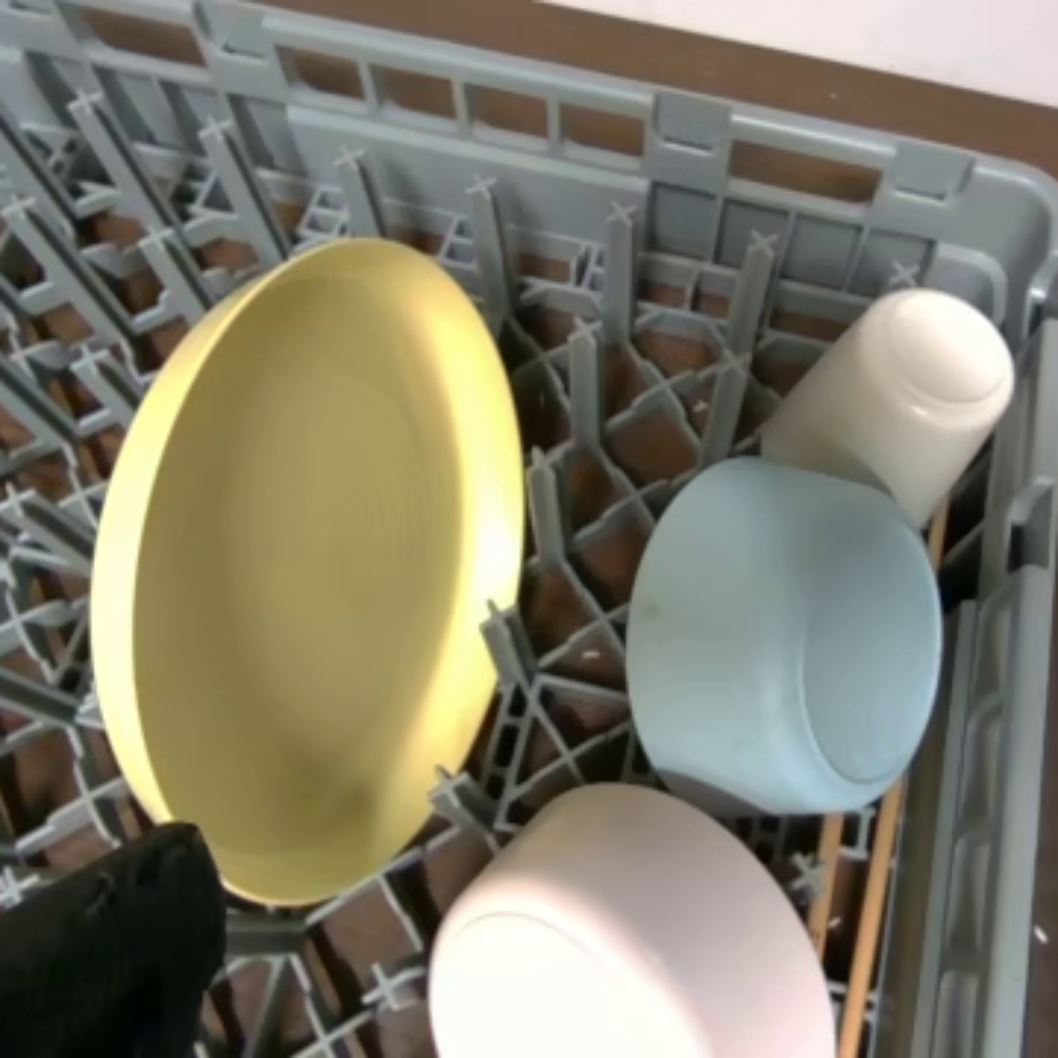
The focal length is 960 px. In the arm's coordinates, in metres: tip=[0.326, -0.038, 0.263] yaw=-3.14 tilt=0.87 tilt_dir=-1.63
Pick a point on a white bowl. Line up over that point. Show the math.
White bowl: pixel (624, 941)
Spot straight below the gripper: (592, 916)
Gap right in the image ≈ 0.008 m
Gap up in the image ≈ -0.005 m
Image right, in the arm's axes = (cos(yaw), sin(yaw)) = (cos(-3.14), sin(-3.14)) = (-1.000, -0.002)
Image up, in the arm's axes = (-sin(yaw), cos(yaw)) = (0.002, -1.000)
Move = gap right · image right + gap up · image up = 0.008 · (-1.000, -0.002) + (-0.005) · (0.002, -1.000) = (-0.008, 0.005) m
Goal = tip + move = (0.326, -0.038) + (-0.008, 0.005) = (0.318, -0.033) m
Distance to move = √((-0.008)² + 0.005²) = 0.009 m
Lined up to begin with (within 0.02 m)? 0.009 < 0.02, so yes
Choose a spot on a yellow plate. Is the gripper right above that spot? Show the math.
Yellow plate: pixel (301, 559)
Spot straight below the gripper: (592, 916)
Gap right in the image ≈ -0.087 m
Gap up in the image ≈ 0.095 m
Image right, in the arm's axes = (cos(yaw), sin(yaw)) = (cos(-3.14), sin(-3.14)) = (-1.000, -0.002)
Image up, in the arm's axes = (-sin(yaw), cos(yaw)) = (0.002, -1.000)
Move = gap right · image right + gap up · image up = -0.087 · (-1.000, -0.002) + 0.095 · (0.002, -1.000) = (0.087, -0.095) m
Goal = tip + move = (0.326, -0.038) + (0.087, -0.095) = (0.413, -0.133) m
Distance to move = √(0.087² + (-0.095)²) = 0.129 m
Lined up (within 0.02 m)? 0.129 ≥ 0.02, so no
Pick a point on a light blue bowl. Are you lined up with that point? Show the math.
Light blue bowl: pixel (786, 636)
Spot straight below the gripper: (592, 916)
Gap right in the image ≈ 0.050 m
Gap up in the image ≈ 0.072 m
Image right, in the arm's axes = (cos(yaw), sin(yaw)) = (cos(-3.14), sin(-3.14)) = (-1.000, -0.002)
Image up, in the arm's axes = (-sin(yaw), cos(yaw)) = (0.002, -1.000)
Move = gap right · image right + gap up · image up = 0.050 · (-1.000, -0.002) + 0.072 · (0.002, -1.000) = (-0.050, -0.072) m
Goal = tip + move = (0.326, -0.038) + (-0.050, -0.072) = (0.276, -0.110) m
Distance to move = √((-0.050)² + (-0.072)²) = 0.088 m
Lined up (within 0.02 m)? 0.088 ≥ 0.02, so no
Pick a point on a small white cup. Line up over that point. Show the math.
Small white cup: pixel (903, 398)
Spot straight below the gripper: (592, 916)
Gap right in the image ≈ 0.097 m
Gap up in the image ≈ 0.162 m
Image right, in the arm's axes = (cos(yaw), sin(yaw)) = (cos(-3.14), sin(-3.14)) = (-1.000, -0.002)
Image up, in the arm's axes = (-sin(yaw), cos(yaw)) = (0.002, -1.000)
Move = gap right · image right + gap up · image up = 0.097 · (-1.000, -0.002) + 0.162 · (0.002, -1.000) = (-0.097, -0.162) m
Goal = tip + move = (0.326, -0.038) + (-0.097, -0.162) = (0.229, -0.200) m
Distance to move = √((-0.097)² + (-0.162)²) = 0.189 m
Lined up to begin with (within 0.02 m)? 0.189 ≥ 0.02, so no
